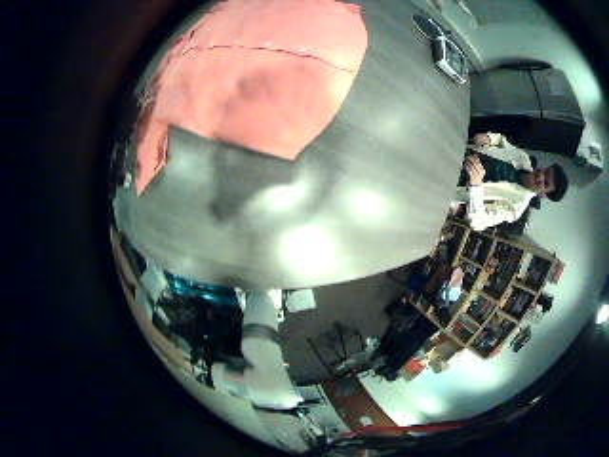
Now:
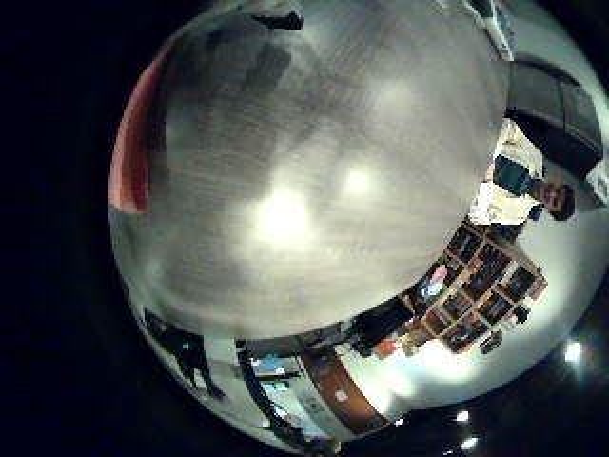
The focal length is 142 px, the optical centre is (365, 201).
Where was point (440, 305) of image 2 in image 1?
[464, 313]
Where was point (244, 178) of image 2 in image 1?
[345, 155]
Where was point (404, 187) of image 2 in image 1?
[400, 165]
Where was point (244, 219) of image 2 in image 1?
[342, 170]
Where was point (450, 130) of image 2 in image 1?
[418, 139]
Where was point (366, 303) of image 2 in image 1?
[391, 256]
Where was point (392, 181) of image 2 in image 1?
[394, 162]
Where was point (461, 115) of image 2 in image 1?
[424, 130]
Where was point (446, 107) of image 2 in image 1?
[413, 129]
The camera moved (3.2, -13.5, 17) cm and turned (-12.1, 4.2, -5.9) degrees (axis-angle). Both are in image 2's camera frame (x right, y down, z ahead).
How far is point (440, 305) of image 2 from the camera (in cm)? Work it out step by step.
Same point in image 1: (464, 313)
Lens distortion: too large to triangulate
Estimated depth ≈ 147.1 cm
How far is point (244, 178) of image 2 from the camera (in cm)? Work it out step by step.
Same point in image 1: (345, 155)
Lens distortion: too large to triangulate
Estimated depth ≈ 7.3 cm
